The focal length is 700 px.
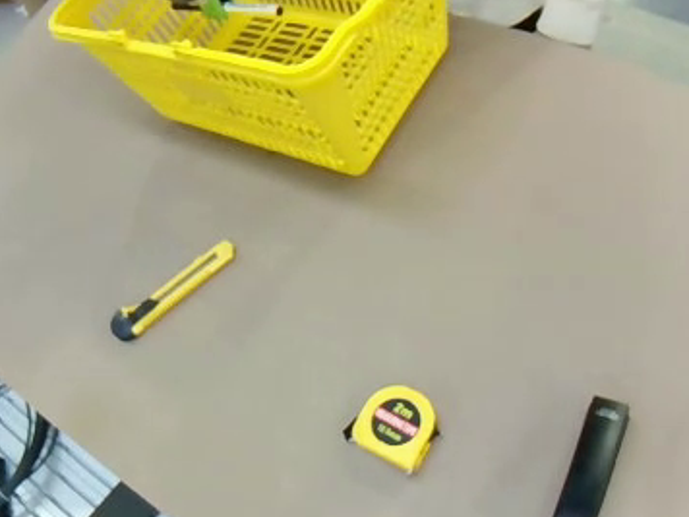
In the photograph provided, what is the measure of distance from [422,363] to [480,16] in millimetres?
491

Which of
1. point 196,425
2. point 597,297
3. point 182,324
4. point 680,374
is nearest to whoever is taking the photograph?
point 680,374

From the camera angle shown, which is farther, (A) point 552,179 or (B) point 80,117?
(B) point 80,117

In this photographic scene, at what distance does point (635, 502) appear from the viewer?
1.539 ft

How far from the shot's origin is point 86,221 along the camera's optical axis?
0.761 meters

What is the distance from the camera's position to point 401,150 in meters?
0.681

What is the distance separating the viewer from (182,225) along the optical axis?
0.715 metres

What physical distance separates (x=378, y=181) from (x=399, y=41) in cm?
13.6

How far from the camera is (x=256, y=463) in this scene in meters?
0.565

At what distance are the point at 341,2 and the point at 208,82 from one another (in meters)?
0.232

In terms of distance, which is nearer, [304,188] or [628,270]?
[628,270]

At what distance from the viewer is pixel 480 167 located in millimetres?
646

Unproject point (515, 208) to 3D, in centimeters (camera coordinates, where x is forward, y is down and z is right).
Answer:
(61.6, -4.7, 15.2)

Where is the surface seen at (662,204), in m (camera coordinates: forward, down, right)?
(0.577, -0.054, 0.279)

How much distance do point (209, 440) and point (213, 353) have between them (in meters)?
0.083

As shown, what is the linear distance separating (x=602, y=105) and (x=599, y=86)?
2.5 centimetres

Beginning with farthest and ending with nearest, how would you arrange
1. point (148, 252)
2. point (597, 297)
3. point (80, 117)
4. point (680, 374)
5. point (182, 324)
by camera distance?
point (80, 117) → point (148, 252) → point (182, 324) → point (597, 297) → point (680, 374)

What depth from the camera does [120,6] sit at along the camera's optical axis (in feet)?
2.325

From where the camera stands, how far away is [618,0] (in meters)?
1.935

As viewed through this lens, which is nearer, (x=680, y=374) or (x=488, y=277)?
(x=680, y=374)

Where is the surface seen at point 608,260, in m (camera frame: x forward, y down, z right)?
(0.567, -0.003, 0.223)

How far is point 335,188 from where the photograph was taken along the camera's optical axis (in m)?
0.680
